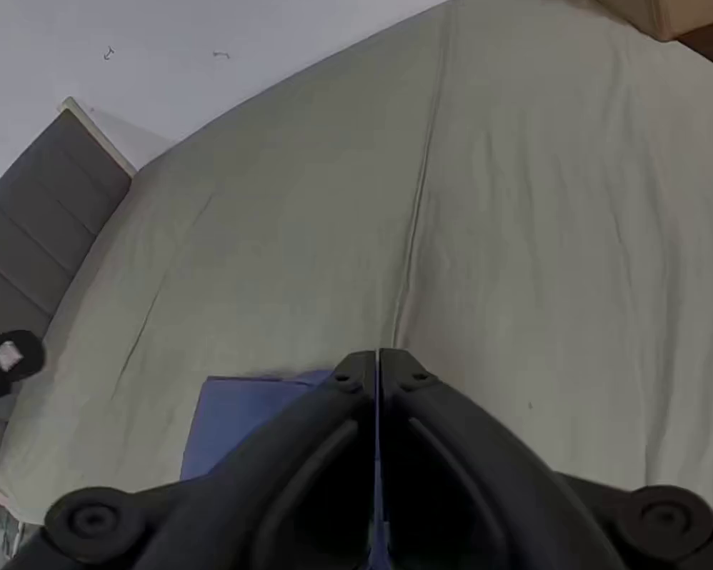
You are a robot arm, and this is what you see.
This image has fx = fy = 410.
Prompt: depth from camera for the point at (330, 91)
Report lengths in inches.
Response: approx. 32.7 inches

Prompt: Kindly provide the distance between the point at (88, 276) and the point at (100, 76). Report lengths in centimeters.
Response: approx. 67.8 centimeters

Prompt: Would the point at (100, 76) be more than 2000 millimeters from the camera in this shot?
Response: no

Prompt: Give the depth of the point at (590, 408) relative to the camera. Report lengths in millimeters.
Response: approx. 268 millimeters

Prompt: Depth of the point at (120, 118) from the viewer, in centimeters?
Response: approx. 118.4 centimeters

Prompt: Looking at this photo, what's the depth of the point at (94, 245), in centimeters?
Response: approx. 107.9 centimeters

